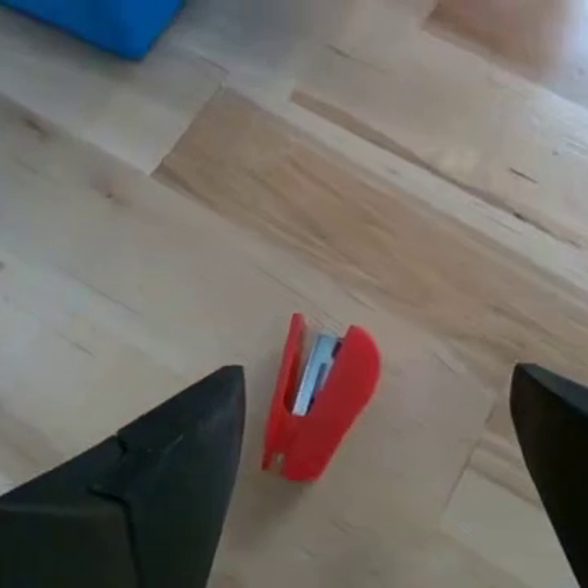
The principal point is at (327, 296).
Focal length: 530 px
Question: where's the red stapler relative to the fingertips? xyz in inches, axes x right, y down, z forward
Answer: (-0.5, 0.2, 0.6)

